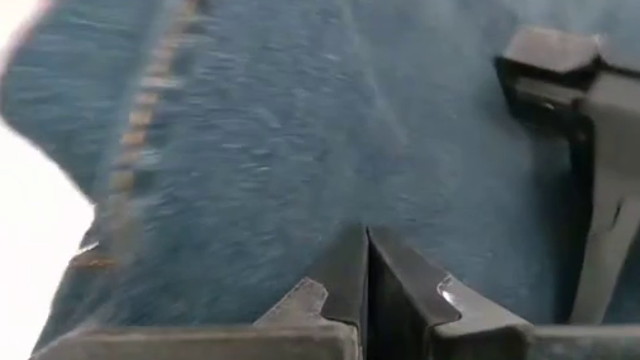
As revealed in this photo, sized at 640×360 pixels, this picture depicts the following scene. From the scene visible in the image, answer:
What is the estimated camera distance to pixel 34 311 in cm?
12.3

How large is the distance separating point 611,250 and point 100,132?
171 millimetres

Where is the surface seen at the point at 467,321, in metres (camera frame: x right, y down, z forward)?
(0.021, 0.020, 0.058)

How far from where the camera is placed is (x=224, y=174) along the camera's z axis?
0.409ft

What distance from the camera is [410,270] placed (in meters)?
0.077

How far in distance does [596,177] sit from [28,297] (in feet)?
0.635

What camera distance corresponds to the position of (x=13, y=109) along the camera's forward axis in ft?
0.392

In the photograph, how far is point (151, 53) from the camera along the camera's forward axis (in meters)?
0.135

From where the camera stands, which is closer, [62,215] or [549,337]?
[549,337]

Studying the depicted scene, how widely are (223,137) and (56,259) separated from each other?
0.219ft

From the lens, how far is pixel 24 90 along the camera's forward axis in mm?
121

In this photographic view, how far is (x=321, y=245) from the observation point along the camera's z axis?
5.03 inches

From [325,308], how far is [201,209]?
66mm

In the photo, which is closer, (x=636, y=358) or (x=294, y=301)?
(x=636, y=358)

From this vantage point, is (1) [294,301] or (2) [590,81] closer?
(1) [294,301]

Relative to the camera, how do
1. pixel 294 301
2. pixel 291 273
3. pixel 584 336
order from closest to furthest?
pixel 584 336, pixel 294 301, pixel 291 273

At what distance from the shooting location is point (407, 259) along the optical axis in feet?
0.270

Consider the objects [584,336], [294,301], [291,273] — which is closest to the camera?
[584,336]

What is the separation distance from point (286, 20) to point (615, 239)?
0.143m

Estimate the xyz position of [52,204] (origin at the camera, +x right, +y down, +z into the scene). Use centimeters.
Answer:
(-9.2, 0.8, 14.1)

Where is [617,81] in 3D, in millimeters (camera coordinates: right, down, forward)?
(109, -36, 146)

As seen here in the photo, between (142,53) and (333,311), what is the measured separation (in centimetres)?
11.3

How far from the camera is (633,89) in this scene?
5.59 inches
